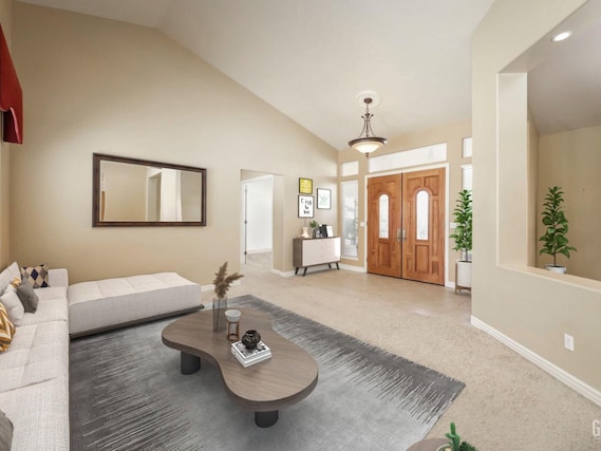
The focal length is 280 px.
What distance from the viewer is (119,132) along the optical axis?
389 centimetres

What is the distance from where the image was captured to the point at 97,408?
1.81 metres

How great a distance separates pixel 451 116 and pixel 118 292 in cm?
571

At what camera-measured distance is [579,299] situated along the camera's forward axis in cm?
212

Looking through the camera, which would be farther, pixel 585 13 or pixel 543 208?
pixel 543 208

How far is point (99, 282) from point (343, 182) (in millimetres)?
5383

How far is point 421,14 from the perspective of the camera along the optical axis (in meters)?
3.12

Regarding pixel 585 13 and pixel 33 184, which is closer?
pixel 585 13

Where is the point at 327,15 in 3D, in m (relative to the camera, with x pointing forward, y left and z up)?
(3.38, -0.33, 2.55)

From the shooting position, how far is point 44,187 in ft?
11.1

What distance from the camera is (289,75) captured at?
4615 mm

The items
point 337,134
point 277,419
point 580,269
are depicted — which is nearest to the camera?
point 277,419

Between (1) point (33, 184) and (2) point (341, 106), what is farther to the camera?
(2) point (341, 106)

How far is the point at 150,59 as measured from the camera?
4.14 meters

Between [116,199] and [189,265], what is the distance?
146 centimetres

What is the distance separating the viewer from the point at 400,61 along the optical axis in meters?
3.87

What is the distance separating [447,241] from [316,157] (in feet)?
10.9

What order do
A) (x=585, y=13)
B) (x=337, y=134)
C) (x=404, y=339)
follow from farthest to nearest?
(x=337, y=134) → (x=404, y=339) → (x=585, y=13)

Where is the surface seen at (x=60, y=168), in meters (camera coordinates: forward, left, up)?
(3.48, 3.06, 0.73)

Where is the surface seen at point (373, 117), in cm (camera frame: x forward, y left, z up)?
(539, -140, 208)

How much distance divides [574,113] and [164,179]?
6192mm

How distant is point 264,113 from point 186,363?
4692 millimetres

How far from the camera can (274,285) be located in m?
5.18
